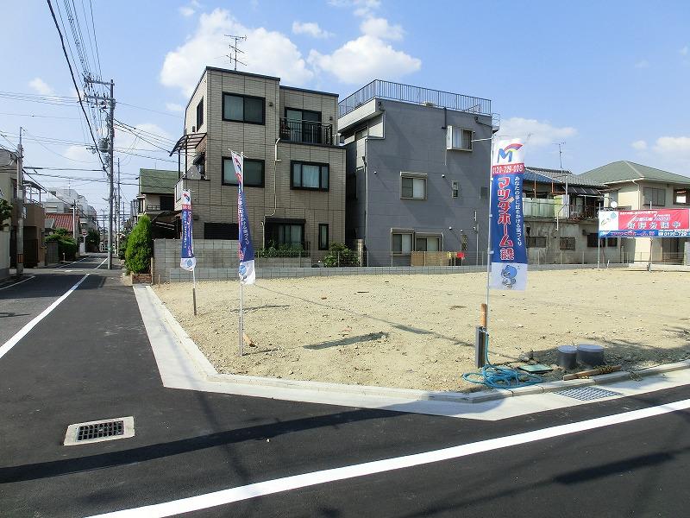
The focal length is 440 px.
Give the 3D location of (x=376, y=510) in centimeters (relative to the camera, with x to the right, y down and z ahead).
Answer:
(24, 195, 342)

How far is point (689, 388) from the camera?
6.58 metres

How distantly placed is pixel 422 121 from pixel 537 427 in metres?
23.6

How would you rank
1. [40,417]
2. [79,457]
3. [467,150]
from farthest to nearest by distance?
[467,150] → [40,417] → [79,457]

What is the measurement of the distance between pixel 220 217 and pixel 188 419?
703 inches

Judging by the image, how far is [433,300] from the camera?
45.9 feet

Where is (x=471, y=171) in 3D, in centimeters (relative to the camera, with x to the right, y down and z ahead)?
(800, -554, 2791)

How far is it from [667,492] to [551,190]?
34.3m

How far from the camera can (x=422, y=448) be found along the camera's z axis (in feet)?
14.9

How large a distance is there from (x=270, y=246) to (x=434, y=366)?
1651 centimetres

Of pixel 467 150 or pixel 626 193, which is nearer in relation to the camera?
pixel 467 150

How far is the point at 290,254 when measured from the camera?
22.1 meters

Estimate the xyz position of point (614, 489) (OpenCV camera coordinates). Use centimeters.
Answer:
(230, 197, 375)

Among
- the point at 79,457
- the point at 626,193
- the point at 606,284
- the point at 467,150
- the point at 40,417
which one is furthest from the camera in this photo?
the point at 626,193

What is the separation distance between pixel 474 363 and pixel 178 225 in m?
21.1

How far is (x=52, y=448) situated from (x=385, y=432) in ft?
11.3

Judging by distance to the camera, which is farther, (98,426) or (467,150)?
(467,150)

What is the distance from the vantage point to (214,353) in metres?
8.02

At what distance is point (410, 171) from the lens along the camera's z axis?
25984mm

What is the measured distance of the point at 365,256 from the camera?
24.8m

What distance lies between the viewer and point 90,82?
27375 millimetres

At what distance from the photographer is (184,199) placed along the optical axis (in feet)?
47.4

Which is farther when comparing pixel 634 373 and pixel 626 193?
pixel 626 193
